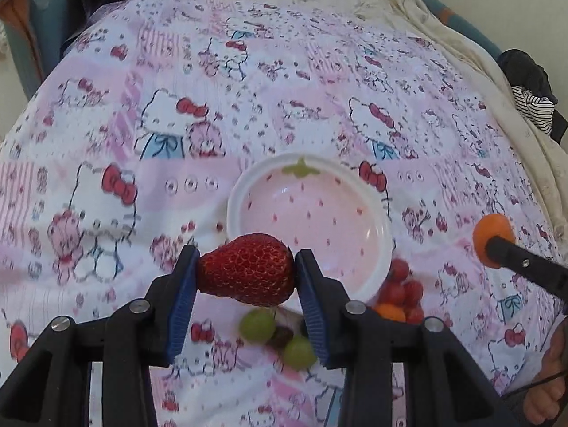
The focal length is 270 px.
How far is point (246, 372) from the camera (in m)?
0.204
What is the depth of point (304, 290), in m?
0.098
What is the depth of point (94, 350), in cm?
6.1
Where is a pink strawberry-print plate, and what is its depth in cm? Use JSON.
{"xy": [309, 202], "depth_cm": 33.3}
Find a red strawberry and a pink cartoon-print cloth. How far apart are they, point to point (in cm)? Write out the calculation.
Red strawberry: pixel (253, 268), depth: about 10.8 cm
Pink cartoon-print cloth: pixel (117, 168), depth: about 27.1 cm
Offset across the image: about 15.1 cm
Depth offset = 27.1 - 10.8 = 16.3 cm
Total distance = sqrt(offset across the image^2 + depth offset^2) = sqrt(15.1^2 + 16.3^2) = 22.2 cm
